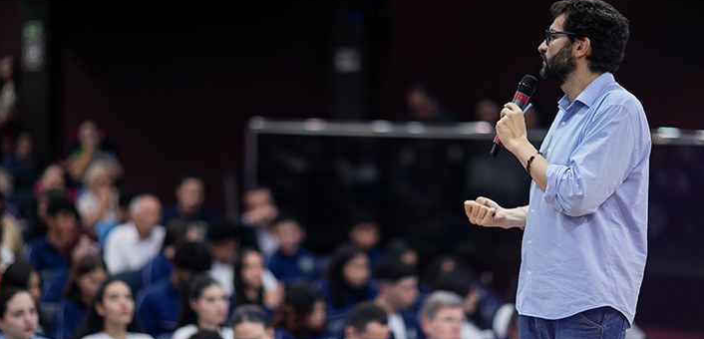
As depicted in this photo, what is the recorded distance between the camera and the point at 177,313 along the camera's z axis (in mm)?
11768

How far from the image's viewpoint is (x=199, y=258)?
39.4 ft

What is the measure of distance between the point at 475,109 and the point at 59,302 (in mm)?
6422

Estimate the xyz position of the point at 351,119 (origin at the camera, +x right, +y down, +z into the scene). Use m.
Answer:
(0.00, -0.41, 19.44)

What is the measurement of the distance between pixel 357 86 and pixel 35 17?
19.2ft

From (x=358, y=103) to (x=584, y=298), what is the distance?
1468 cm

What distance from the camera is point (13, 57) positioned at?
2518 cm

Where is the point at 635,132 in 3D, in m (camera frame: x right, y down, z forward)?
(0.56, -0.07, 4.72)

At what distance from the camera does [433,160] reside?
15.6 metres

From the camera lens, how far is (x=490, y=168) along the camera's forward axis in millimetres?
14763

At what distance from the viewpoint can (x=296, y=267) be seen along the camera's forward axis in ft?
49.6

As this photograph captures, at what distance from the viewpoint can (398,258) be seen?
13.0 metres

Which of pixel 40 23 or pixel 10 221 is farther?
pixel 40 23

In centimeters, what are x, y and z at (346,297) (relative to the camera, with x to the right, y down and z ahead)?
(-3, 71, 1334)

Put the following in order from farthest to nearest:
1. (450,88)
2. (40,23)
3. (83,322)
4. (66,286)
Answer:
(40,23) > (450,88) > (66,286) > (83,322)

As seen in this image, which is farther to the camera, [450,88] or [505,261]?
[450,88]

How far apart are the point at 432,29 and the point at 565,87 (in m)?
13.2

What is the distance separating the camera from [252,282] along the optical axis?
12.3 m

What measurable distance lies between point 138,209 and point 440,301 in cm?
418

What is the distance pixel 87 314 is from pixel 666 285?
9.34 ft

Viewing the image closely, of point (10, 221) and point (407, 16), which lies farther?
point (407, 16)

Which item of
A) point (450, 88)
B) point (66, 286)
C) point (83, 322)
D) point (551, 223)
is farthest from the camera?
point (450, 88)

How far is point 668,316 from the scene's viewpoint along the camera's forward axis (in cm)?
1092
